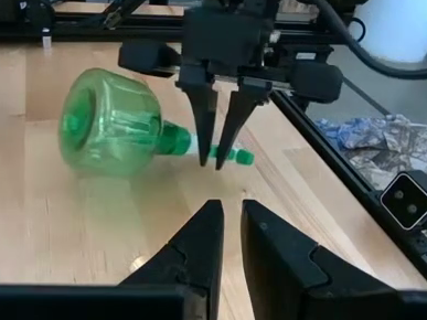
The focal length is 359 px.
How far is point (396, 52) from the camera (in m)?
2.951
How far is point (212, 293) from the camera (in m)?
0.061
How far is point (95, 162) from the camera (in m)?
0.287
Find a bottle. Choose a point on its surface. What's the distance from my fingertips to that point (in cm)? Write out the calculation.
Where the fingertips would meet: at (229, 215), depth ≈ 11.0 cm
Bottle: at (116, 126), depth ≈ 27.7 cm
Forward = object depth - fingertip depth = 27.7 - 11.0 = 16.7 cm
Right of the fingertips ≈ -7.2 cm
Down from the fingertips ≈ -4.0 cm
Total distance = √(forward² + right² + down²) = √(16.7² + (-7.2)² + (-4.0)²) = 18.6 cm
